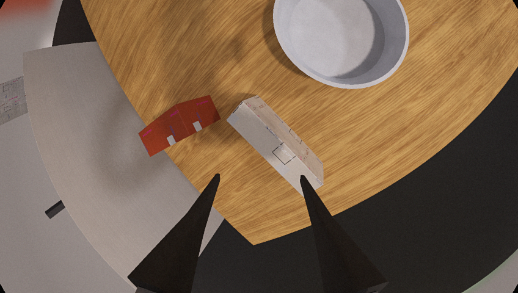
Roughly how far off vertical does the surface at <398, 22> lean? 2°
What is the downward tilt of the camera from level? 61°
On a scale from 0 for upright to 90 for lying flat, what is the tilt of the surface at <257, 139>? 90°
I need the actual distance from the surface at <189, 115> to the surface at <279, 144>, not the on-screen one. 4.5 inches
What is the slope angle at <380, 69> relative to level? 85°
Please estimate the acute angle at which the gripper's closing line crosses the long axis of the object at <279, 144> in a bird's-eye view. 42°
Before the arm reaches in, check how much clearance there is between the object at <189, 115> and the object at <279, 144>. 1.6 inches
